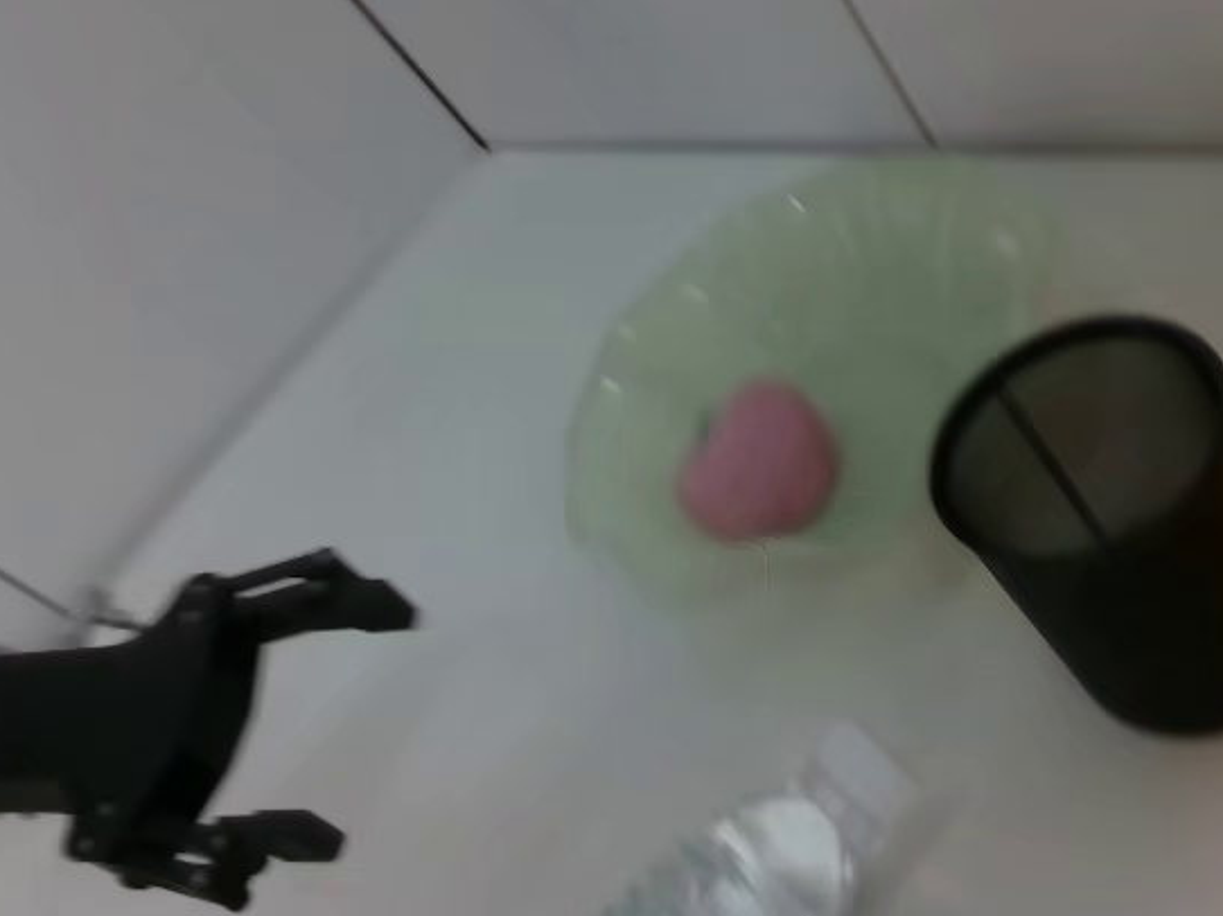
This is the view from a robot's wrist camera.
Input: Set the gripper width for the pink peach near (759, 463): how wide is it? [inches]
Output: Looks like 2.2 inches.
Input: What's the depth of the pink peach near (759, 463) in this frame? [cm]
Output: Approximately 52.1 centimetres.
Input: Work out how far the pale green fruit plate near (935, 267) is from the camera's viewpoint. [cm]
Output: The pale green fruit plate near (935, 267) sits about 57.7 centimetres away.
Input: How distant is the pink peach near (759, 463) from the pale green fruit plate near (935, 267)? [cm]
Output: Roughly 12.4 centimetres in a straight line.
